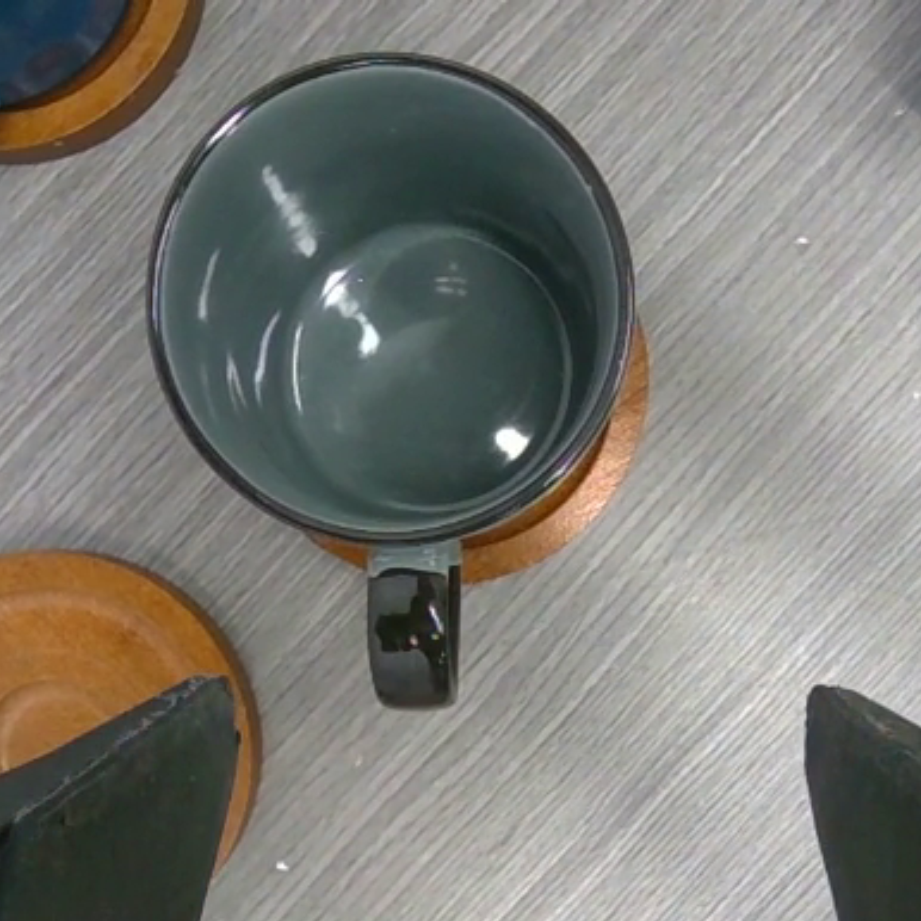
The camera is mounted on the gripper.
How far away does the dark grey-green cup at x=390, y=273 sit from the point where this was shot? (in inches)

Somewhere near 10.6 inches.

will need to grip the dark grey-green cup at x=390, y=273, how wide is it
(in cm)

It's about 8.7 centimetres across.

